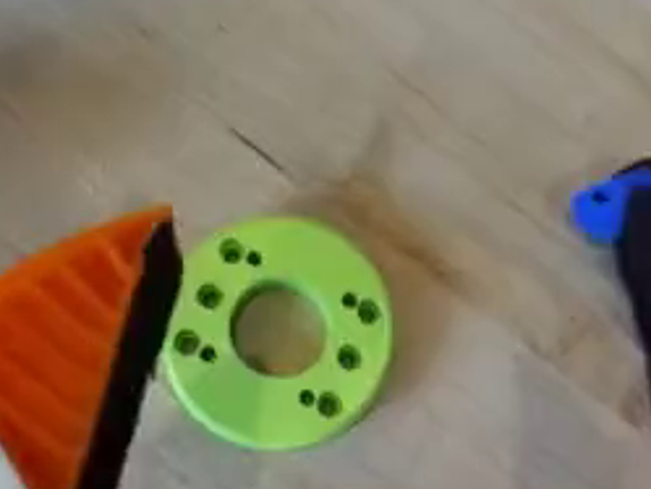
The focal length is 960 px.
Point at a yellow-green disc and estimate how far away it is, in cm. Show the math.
Position in the image: (275, 328)
Edges: (277, 218), (277, 448)
Size in pixels = 448 - 218 = 230 px
True size ≈ 9.0 cm
Distance = focal length * true size / size in pixels = 960 * 9.0 / 230 = 37.6 cm
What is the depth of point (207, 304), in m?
0.375
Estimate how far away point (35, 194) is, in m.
0.394
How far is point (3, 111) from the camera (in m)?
0.406
